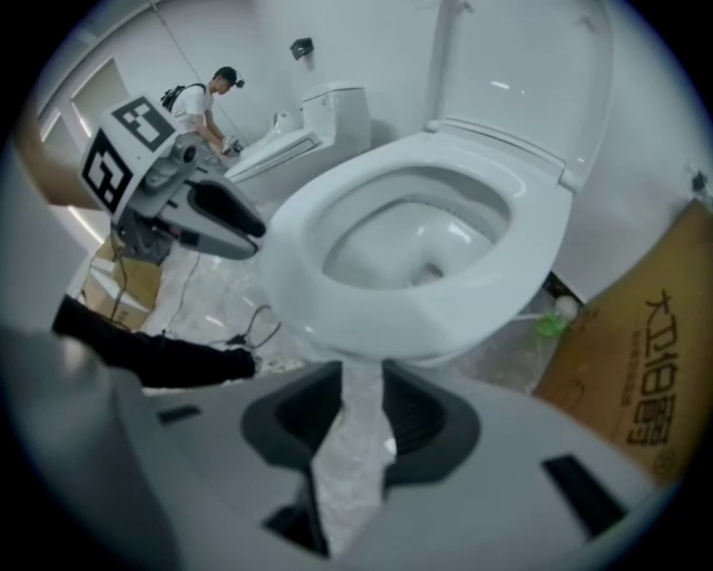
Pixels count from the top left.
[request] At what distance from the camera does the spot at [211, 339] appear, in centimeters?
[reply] 59.8cm
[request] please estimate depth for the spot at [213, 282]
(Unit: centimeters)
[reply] 78.6cm
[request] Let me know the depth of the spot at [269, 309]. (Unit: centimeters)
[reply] 64.7cm
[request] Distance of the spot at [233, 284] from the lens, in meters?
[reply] 0.754m
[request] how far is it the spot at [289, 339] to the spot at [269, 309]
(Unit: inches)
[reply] 6.8in
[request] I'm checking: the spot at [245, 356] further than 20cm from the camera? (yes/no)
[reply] yes
